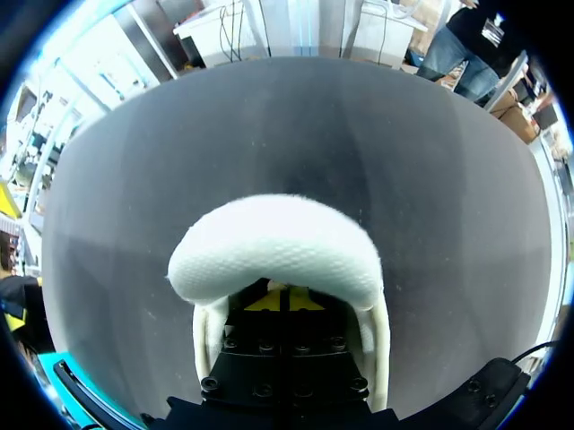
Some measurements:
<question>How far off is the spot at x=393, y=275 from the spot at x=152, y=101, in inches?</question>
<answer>Approx. 16.1 inches.</answer>
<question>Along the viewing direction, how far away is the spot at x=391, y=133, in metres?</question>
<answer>Approx. 0.162 metres.</answer>
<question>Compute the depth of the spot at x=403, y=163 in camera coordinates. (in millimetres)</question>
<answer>Approx. 154 millimetres.</answer>
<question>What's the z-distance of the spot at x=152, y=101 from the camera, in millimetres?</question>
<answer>Approx. 216 millimetres.</answer>
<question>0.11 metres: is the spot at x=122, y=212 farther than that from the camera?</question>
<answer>Yes.</answer>
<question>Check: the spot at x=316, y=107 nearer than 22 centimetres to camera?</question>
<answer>Yes.</answer>
